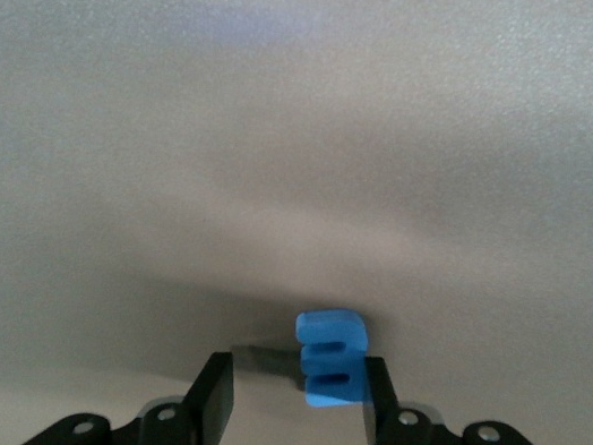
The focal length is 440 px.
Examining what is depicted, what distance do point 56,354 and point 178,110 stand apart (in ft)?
0.345

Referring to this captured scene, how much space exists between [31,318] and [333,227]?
4.49 inches

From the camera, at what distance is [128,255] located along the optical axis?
0.151 metres

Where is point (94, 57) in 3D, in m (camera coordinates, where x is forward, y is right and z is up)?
(0.128, -0.057, 0.047)

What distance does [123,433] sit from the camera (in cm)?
12.1

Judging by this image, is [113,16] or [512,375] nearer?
[113,16]

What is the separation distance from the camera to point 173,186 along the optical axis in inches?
5.55

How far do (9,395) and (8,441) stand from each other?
24 mm

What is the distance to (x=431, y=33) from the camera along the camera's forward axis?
120mm

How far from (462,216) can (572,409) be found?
0.097 meters

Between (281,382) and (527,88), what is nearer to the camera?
(527,88)

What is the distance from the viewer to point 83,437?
110 mm

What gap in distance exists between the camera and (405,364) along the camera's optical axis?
0.161m

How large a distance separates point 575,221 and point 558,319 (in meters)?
0.038

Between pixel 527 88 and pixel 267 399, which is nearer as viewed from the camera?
pixel 527 88

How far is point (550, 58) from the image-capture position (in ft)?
0.394

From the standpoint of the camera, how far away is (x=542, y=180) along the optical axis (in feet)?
0.436

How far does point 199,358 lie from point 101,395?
0.145ft

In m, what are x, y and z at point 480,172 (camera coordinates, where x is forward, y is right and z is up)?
(0.133, 0.057, 0.016)

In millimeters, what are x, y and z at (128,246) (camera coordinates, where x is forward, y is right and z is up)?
(150, -56, -8)

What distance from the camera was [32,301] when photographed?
16.0 cm
